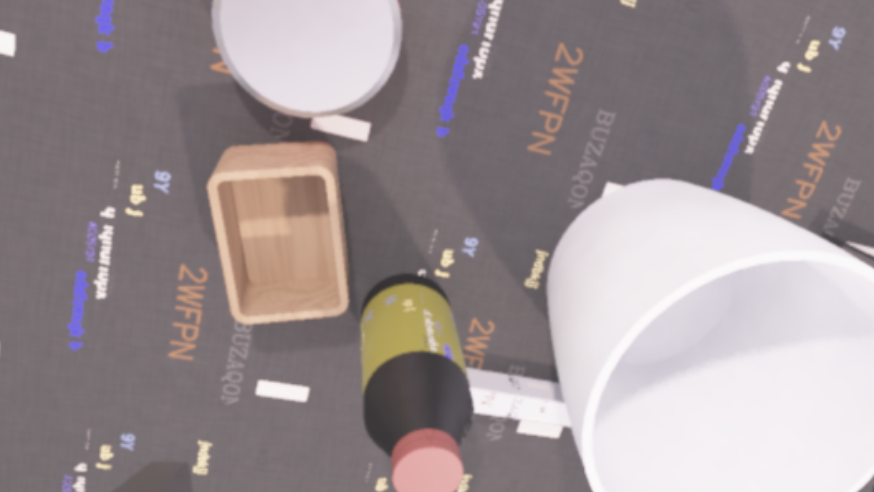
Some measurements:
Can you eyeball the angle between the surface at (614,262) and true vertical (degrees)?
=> 6°
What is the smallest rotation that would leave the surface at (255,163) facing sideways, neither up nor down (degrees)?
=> 1°
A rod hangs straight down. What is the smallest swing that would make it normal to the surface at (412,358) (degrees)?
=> 90°
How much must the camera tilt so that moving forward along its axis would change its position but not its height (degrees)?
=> 66°
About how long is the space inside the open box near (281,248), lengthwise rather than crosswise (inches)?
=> 2.9 inches
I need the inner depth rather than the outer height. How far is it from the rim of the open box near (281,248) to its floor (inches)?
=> 1.6 inches
